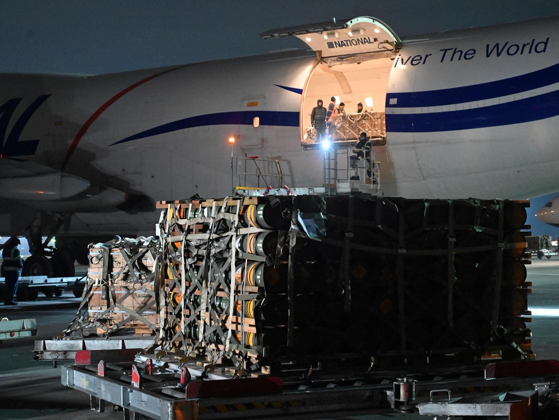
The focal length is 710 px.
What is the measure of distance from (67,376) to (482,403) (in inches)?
133

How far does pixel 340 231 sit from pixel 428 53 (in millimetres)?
9866

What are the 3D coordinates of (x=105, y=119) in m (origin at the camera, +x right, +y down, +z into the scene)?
(-4.55, -2.37, 18.58)

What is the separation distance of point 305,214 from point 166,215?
76.7 inches

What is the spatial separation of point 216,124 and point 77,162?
15.1ft

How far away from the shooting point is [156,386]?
17.0 feet

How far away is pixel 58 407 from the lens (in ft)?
24.0

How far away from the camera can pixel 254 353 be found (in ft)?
17.1

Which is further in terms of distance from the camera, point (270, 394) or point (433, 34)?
point (433, 34)

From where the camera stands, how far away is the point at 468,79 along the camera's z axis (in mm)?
13783

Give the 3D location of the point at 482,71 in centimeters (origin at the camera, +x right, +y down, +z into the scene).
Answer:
(392, -266, 1371)

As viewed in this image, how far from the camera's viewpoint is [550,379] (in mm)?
5565

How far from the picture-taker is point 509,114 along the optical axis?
13489mm

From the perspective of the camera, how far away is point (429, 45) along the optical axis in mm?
14575

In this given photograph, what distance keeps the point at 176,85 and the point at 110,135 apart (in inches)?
90.8

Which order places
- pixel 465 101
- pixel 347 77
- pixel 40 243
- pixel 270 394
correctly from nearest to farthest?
pixel 270 394 < pixel 465 101 < pixel 347 77 < pixel 40 243

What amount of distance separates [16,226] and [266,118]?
355 inches

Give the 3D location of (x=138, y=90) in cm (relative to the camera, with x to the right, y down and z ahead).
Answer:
(-361, -306, 1826)

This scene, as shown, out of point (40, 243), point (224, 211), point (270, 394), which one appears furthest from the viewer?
point (40, 243)

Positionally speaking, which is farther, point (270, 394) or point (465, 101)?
point (465, 101)

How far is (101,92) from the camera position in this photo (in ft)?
62.3

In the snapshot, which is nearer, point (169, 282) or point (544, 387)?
point (544, 387)

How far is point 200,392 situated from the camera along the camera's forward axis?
15.0 ft
